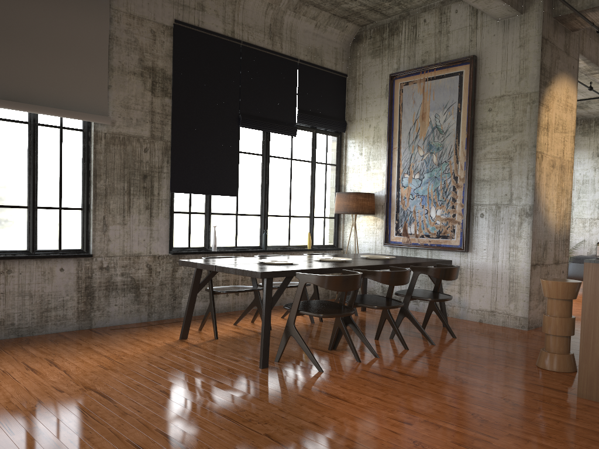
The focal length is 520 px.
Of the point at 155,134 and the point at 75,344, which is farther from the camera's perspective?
the point at 155,134

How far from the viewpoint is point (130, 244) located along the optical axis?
23.8 ft

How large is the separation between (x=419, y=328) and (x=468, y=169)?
2.96m

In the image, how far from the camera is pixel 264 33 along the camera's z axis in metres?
8.70

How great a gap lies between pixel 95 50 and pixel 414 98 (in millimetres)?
5177

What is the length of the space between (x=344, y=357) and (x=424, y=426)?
6.48 feet

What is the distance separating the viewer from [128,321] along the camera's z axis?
7312mm

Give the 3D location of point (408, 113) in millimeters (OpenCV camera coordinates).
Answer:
(1906, -2241, 9107)

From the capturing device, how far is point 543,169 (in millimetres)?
7767

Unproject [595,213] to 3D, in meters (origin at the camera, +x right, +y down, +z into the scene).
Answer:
(9.79, -0.93, 17.13)

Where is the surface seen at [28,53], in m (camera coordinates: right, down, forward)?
(-3.25, -2.25, 6.22)

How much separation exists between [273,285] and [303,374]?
245cm

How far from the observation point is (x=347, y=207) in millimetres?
9230

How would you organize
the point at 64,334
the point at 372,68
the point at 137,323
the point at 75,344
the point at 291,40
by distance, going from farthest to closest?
the point at 372,68 → the point at 291,40 → the point at 137,323 → the point at 64,334 → the point at 75,344

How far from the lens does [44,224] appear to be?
658cm

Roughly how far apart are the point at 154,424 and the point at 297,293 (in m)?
2.07

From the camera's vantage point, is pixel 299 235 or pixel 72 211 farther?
pixel 299 235

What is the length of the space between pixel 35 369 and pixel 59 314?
5.57ft

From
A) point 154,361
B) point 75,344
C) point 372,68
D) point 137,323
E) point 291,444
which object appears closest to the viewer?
point 291,444

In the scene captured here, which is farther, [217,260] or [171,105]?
[171,105]

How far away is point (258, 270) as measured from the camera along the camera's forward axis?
5.42 m

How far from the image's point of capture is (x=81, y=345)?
6037 mm

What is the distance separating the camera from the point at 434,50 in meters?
8.79
